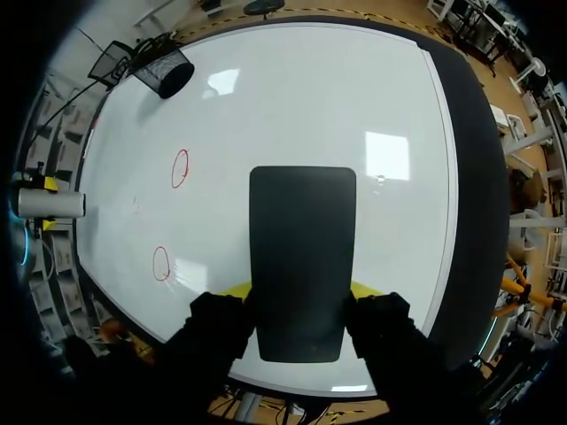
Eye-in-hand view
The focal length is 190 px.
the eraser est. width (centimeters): 4.7
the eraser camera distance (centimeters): 8.2
